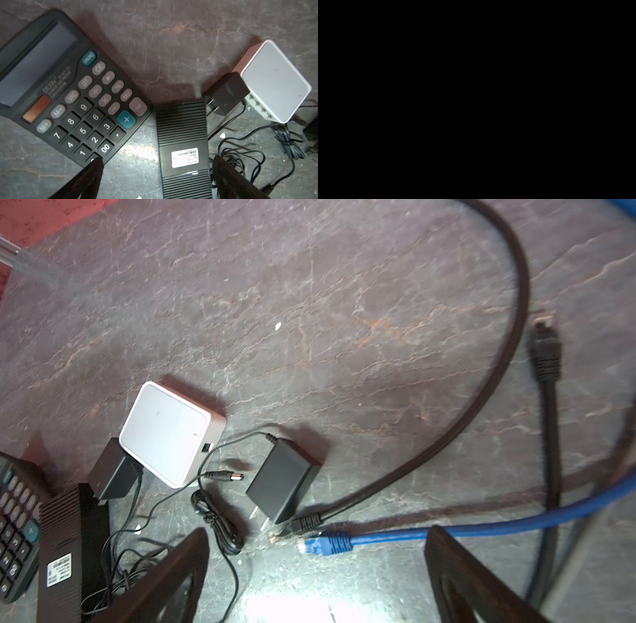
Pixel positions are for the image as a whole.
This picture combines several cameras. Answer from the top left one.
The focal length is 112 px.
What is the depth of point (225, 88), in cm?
14.9
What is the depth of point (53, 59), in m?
0.117
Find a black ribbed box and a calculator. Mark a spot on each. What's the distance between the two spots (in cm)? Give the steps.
Black ribbed box: at (184, 131), depth ≈ 14.4 cm
Calculator: at (68, 96), depth ≈ 12.6 cm
Gap across the image ≈ 14.0 cm
Depth gap = 14.4 - 12.6 = 1.8 cm
Distance = √(gap across the image² + depth gap²) = √(14.0² + 1.8²) = 14.1 cm
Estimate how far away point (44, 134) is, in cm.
12.8
